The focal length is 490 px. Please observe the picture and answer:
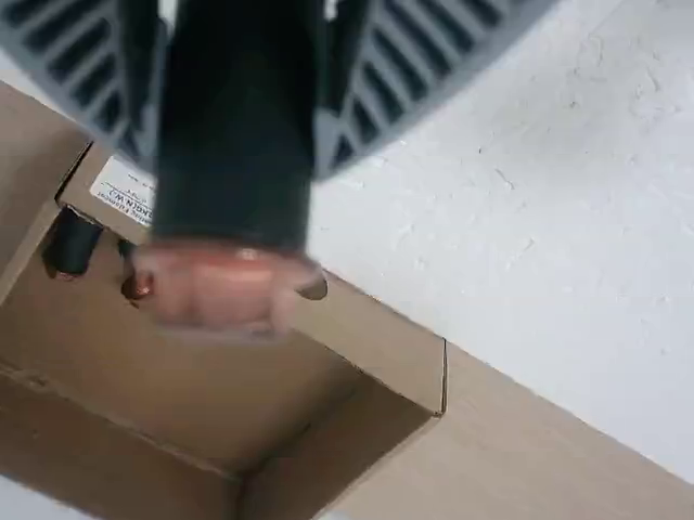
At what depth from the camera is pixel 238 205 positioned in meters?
0.06

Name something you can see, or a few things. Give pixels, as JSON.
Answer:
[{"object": "cardboard box", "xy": [381, 326]}]

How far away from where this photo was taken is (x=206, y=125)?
0.190 feet
